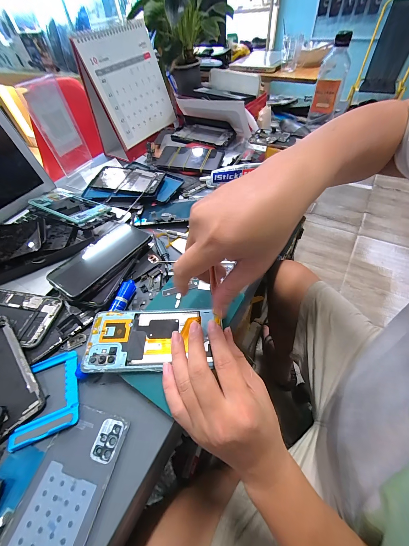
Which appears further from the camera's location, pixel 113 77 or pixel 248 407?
pixel 113 77

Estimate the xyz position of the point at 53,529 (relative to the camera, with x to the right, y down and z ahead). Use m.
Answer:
(-0.128, 0.217, 0.188)

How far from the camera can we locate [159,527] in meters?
0.339

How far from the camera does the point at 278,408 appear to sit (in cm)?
83.0

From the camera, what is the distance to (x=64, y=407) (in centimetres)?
24.0

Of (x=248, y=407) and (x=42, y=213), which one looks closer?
(x=248, y=407)

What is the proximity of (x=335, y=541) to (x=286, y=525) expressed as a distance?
0.160 feet

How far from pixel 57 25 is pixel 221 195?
2328 mm

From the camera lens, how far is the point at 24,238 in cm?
37.0

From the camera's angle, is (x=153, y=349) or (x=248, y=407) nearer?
(x=248, y=407)

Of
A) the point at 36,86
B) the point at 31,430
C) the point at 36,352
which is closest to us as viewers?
the point at 31,430

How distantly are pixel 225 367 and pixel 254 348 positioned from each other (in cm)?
81.0

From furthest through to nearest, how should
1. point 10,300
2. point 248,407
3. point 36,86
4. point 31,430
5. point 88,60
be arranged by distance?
point 88,60 > point 36,86 > point 10,300 > point 31,430 > point 248,407

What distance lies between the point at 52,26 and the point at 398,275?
8.728 ft

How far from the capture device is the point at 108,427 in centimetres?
23.0

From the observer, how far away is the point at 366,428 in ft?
0.882

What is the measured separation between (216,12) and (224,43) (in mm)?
648

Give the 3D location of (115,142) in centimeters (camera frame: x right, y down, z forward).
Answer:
(-23.5, -34.3, 58.5)

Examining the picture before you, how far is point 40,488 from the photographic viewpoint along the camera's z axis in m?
0.205

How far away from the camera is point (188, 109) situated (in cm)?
54.2

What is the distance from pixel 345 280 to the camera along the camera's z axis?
1.146m

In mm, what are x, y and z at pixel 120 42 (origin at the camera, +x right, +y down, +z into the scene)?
(-187, -512, 492)

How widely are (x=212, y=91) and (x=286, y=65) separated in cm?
61.8
